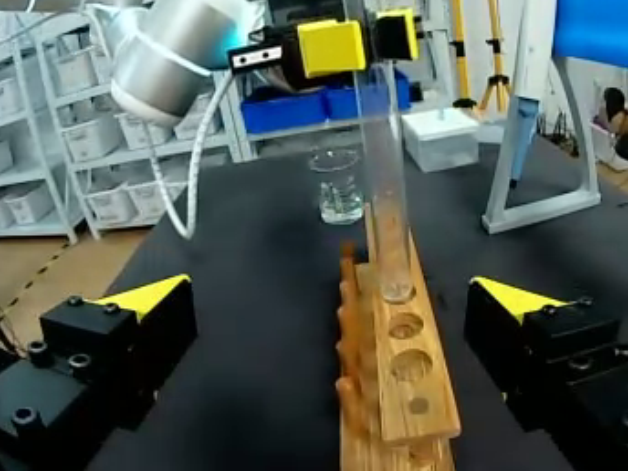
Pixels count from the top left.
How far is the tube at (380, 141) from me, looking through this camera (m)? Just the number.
0.184
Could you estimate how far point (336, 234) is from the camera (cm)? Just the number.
48.8
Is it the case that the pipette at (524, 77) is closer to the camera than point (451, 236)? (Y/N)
Y
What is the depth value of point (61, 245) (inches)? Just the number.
92.8
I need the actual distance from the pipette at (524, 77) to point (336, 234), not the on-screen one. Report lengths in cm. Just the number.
29.2
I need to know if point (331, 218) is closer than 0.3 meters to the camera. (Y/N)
N
